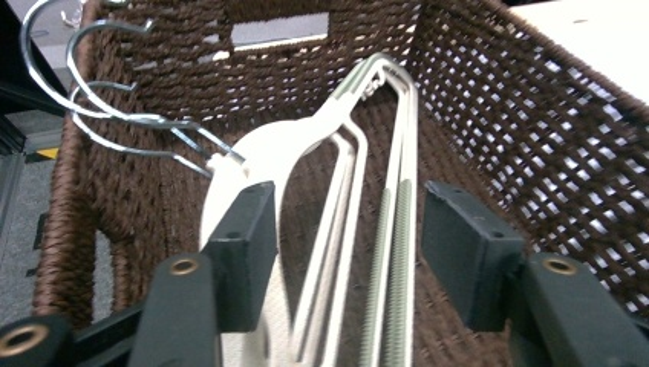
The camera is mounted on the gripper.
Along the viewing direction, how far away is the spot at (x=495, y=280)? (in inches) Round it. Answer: Its depth is about 3 in.
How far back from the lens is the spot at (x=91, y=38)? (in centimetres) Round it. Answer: The camera is 18 cm from the spot at (x=91, y=38).
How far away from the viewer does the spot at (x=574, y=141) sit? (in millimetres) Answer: 191 mm, roughly.
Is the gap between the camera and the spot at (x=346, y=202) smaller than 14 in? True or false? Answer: True.
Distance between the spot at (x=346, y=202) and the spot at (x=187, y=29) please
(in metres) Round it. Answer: approx 0.17 m
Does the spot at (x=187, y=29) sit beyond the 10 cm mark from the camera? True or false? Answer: True.
